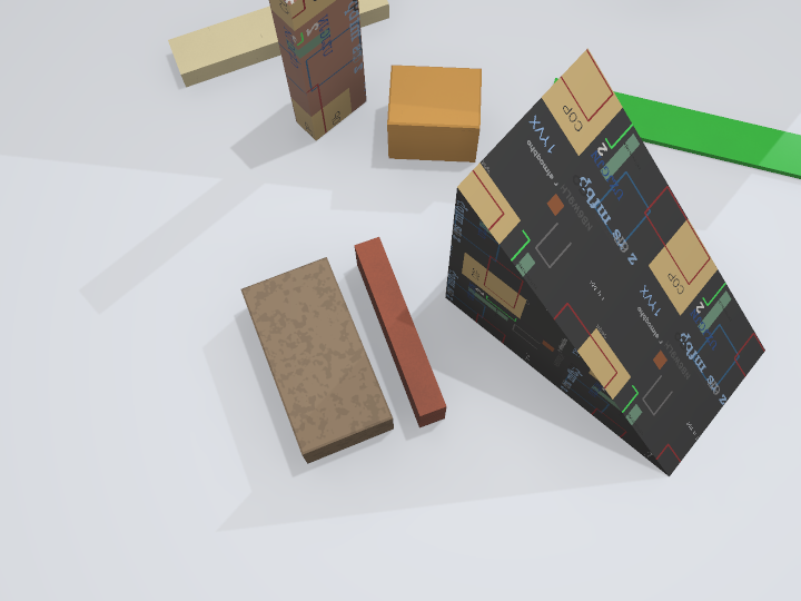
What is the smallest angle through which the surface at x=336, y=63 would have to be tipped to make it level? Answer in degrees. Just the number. 90
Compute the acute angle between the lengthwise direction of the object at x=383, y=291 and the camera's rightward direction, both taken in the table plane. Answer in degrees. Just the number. 70
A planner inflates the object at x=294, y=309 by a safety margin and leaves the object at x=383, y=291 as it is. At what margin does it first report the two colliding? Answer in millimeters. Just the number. 10
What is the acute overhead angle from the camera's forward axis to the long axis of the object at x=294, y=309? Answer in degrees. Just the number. 21
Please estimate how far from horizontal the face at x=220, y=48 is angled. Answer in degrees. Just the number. 0
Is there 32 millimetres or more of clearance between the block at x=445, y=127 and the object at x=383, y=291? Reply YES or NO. YES
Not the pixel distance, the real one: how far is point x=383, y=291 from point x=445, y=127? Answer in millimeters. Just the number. 80
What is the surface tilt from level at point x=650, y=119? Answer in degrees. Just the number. 0
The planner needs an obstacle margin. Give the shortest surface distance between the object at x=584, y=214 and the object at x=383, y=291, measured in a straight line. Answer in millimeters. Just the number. 20
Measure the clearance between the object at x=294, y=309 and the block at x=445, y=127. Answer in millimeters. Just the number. 65
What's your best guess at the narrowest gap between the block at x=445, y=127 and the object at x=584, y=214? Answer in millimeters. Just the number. 33
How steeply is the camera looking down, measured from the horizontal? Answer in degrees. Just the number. 70
